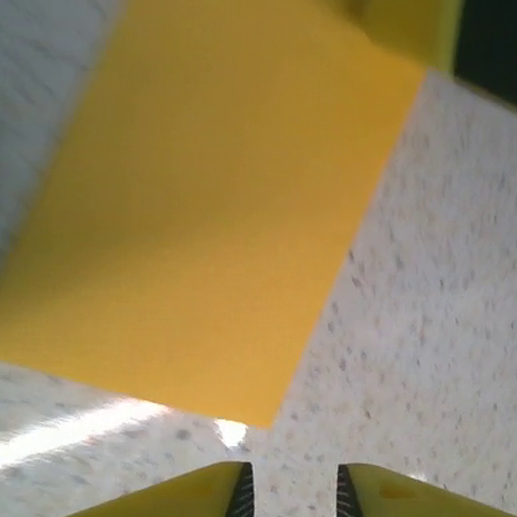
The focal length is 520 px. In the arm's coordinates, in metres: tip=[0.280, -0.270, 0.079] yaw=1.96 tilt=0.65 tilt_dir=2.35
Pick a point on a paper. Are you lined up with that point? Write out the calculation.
Paper: pixel (209, 202)
Going straight down, the gripper lands at: (154, 367)
Error right in the picture ≈ 0.019 m
Error up in the picture ≈ 0.045 m
Picture right, in the arm's axes = (cos(yaw), sin(yaw)) = (cos(1.96), sin(1.96)) = (-0.379, 0.925)
Picture up, in the arm's axes = (-sin(yaw), cos(yaw)) = (-0.925, -0.379)
Move = error right × picture right + error up × picture up = 0.019 × (-0.379, 0.925) + 0.045 × (-0.925, -0.379) = (-0.049, 0.001) m
Target = tip + move = (0.280, -0.270) + (-0.049, 0.001) = (0.231, -0.269) m
Length of the move = √((-0.049)² + 0.001²) = 0.049 m
Lined up (within 0.02 m)? 0.049 ≥ 0.02, so no
